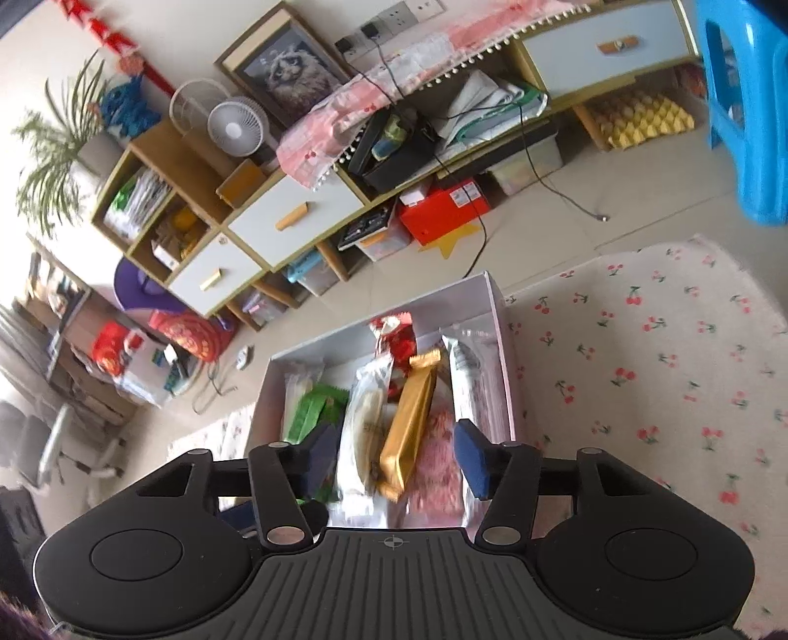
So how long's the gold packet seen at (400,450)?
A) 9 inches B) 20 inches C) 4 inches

C

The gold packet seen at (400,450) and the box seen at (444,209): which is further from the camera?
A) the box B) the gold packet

A

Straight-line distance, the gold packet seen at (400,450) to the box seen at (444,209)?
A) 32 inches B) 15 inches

A

